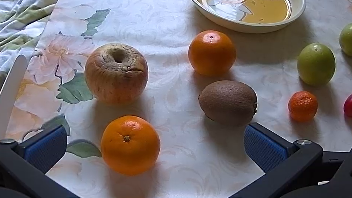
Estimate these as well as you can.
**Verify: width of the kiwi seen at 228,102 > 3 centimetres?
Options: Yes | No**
Yes

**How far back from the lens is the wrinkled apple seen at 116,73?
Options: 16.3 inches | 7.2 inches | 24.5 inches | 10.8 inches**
10.8 inches

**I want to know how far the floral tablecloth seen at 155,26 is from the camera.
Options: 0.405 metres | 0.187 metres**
0.405 metres

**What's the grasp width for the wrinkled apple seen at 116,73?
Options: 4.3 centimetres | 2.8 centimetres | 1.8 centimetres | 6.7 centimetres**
6.7 centimetres

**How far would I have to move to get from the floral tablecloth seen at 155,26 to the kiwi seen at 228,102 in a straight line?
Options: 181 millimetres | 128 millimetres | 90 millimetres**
181 millimetres

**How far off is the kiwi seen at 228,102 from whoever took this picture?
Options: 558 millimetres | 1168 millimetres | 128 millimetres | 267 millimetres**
267 millimetres

